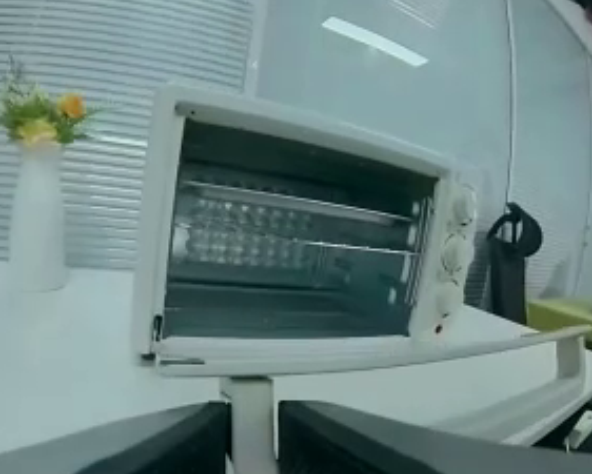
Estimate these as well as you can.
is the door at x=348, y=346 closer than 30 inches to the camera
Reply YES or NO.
YES
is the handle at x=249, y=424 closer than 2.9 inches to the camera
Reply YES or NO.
NO
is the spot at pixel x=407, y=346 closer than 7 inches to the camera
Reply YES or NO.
NO
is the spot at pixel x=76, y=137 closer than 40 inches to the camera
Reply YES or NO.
YES
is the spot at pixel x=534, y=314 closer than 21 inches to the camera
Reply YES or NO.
NO
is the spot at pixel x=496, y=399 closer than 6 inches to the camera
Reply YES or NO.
NO
